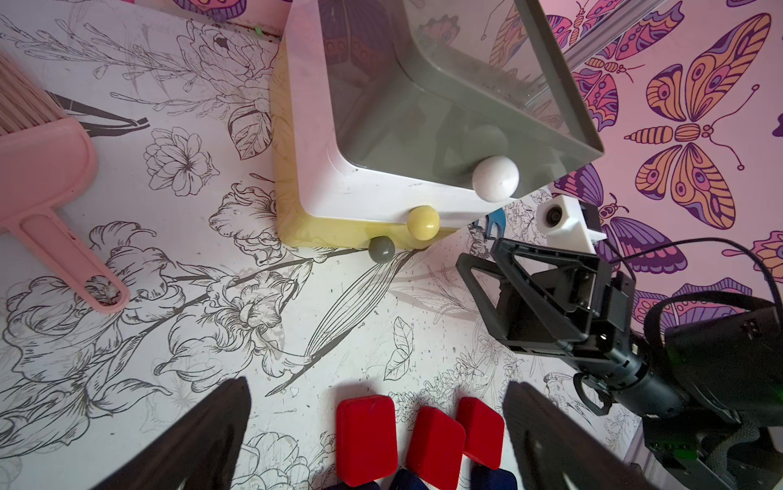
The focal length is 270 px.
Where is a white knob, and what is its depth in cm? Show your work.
Pixel: (496, 174)
Edge pixels: (472, 179), (518, 179)
Span in the image = 518 - 472 = 46 px
Physical span: about 3.1 cm
Distance from the camera = focal length * physical span / span in the image = 270 * 3.1 / 46 = 18.2 cm
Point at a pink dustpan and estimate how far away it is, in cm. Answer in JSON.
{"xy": [55, 186], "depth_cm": 19.6}
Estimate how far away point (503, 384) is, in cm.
37.5
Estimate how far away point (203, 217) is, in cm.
24.5
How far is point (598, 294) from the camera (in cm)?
20.5
